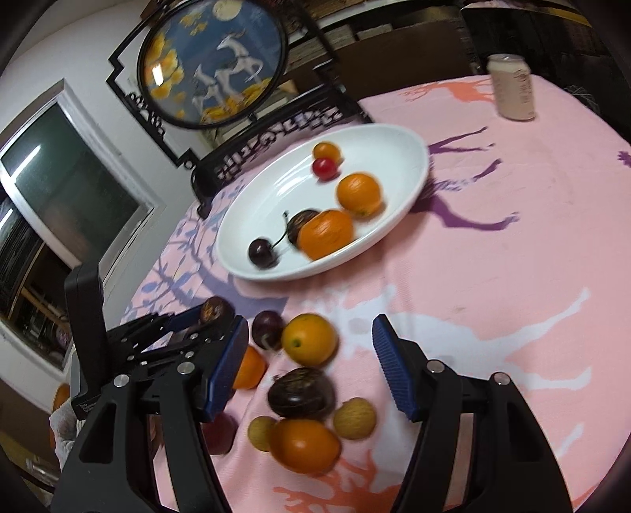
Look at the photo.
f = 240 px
Find the distance between the spot at (340, 403) and the camera. Answer: ~13.2 cm
What's the depth to the spot at (333, 367)? Answer: ~15.1 cm
Say the depth of the spot at (172, 243). Answer: ~47.8 cm
What's the distance from my viewpoint to the spot at (227, 64)? Answer: ~32.4 cm
